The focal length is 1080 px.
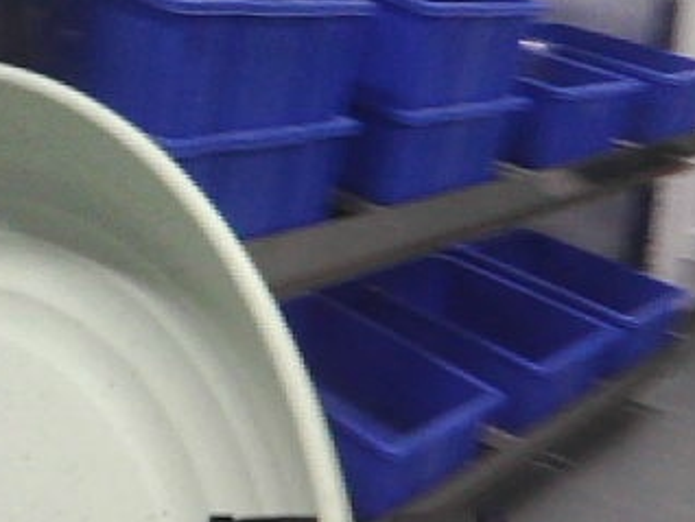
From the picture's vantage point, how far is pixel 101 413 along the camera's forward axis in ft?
0.551

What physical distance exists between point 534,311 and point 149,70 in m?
1.300

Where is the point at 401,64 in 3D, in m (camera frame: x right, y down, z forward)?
(0.053, -0.193, 1.068)

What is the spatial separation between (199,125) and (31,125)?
90.0cm

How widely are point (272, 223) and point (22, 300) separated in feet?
3.118

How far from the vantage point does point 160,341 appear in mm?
165

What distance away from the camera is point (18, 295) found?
18.0 centimetres

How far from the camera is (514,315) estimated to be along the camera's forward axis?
2.186 meters

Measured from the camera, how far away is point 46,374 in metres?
0.174

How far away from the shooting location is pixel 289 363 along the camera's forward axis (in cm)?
12.9

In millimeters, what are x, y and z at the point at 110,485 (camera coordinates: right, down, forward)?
(-36, 34, 165)

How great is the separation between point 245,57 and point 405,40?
159 millimetres

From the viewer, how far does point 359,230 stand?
1.203 meters

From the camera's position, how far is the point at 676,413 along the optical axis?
9.529 feet

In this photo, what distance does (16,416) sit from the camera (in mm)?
175

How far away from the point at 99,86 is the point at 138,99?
40 mm

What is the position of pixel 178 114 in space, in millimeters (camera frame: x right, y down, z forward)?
(-162, -140, 1042)
